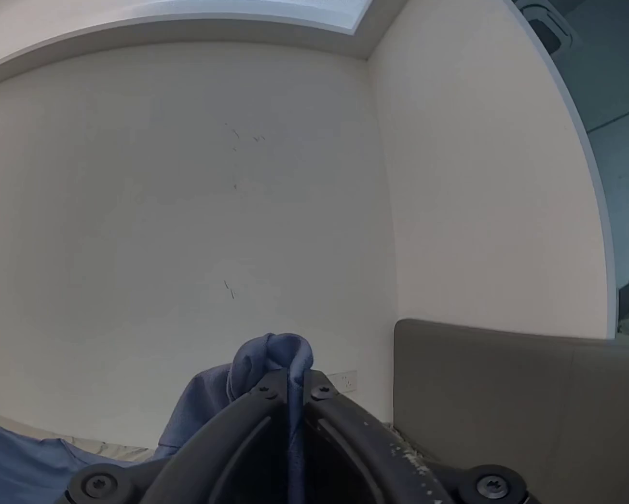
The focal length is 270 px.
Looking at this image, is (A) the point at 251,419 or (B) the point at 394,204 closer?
(A) the point at 251,419

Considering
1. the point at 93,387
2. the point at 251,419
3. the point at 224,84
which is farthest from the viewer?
the point at 224,84

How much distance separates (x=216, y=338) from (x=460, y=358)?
2.639 ft

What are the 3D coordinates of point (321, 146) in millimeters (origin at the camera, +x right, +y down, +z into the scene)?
(31, -454, 1125)

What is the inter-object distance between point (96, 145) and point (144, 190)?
344mm

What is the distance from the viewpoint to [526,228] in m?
0.556

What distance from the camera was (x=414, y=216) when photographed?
1026mm

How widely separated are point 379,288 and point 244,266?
553 mm

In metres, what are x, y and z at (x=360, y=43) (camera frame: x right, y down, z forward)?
(0.254, -1.092, 1.162)

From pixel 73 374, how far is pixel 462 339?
1375mm

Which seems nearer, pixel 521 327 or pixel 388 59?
pixel 521 327

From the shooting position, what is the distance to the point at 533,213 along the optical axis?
1.739 ft

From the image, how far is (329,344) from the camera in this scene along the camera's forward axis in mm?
1020

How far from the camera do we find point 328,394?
0.282 feet

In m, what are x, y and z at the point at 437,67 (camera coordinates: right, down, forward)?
(0.460, -0.673, 0.797)

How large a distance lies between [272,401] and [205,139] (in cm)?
112.1

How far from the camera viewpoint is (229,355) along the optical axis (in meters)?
0.912

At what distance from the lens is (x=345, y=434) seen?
0.065 m

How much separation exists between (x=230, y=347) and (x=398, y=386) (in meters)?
0.676

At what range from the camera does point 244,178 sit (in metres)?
1.015

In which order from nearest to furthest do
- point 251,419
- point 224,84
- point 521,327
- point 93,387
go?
point 251,419
point 521,327
point 93,387
point 224,84

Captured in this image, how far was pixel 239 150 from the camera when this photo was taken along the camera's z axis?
3.359ft
